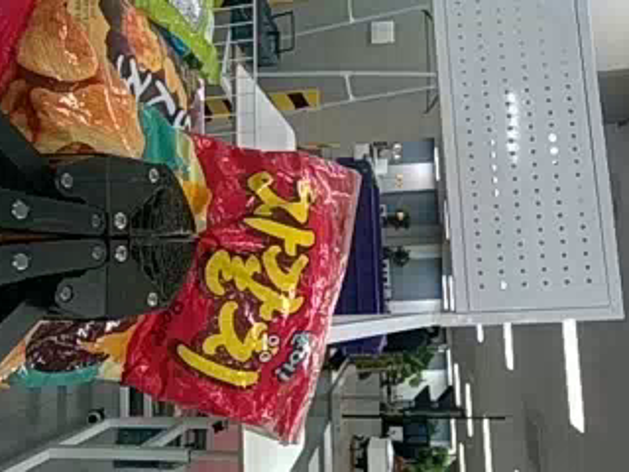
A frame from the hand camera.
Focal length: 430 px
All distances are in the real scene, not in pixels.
**How far is it from point [500, 46] over to point [574, 113]?**
roughly 12.6cm

**Where in the image can you see a red snack bag? Write 'unknown' for anything that's not in the picture.**
[250, 295]

**Give the 3D distance separating point [130, 351] and point [301, 199].**
roughly 12.4cm

